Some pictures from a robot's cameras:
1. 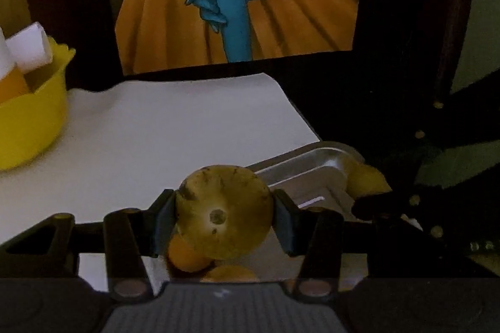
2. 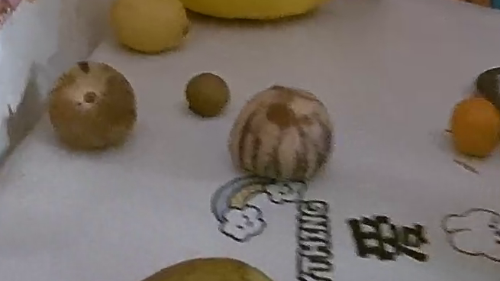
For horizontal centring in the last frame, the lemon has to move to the right.
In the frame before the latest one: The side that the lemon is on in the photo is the right.
